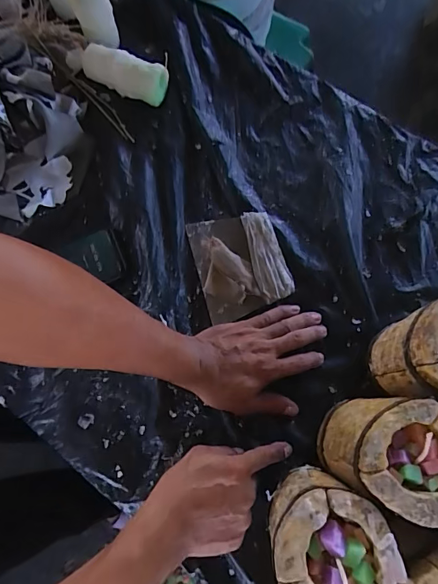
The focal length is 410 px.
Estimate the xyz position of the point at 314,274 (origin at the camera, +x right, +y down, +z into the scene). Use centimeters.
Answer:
(11.8, -2.2, 50.5)

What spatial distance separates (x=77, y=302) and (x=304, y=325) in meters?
0.270

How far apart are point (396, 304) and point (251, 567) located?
0.335 metres

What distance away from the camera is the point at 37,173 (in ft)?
1.764

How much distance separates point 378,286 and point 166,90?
384 mm

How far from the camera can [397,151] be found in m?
0.544

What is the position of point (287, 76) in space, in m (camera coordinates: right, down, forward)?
(0.099, -0.311, 0.585)

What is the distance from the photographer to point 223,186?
512 mm

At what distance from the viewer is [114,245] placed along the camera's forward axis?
521 mm

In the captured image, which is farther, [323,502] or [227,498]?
[227,498]

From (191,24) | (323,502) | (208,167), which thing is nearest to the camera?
(323,502)

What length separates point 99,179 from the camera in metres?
0.536

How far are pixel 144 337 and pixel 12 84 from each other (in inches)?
14.97

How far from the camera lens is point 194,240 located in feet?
1.693

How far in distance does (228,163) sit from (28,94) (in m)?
0.262

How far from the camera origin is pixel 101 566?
32.9 centimetres

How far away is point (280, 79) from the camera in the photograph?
58.0 centimetres

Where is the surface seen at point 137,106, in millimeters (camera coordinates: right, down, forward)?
(-111, -254, 556)

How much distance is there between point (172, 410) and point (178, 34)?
0.511m

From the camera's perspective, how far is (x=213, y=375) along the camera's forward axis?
428 mm

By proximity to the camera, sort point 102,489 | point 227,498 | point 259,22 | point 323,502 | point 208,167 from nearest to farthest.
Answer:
1. point 323,502
2. point 227,498
3. point 102,489
4. point 208,167
5. point 259,22

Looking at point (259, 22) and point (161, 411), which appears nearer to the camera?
point (161, 411)

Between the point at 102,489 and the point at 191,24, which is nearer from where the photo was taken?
the point at 102,489
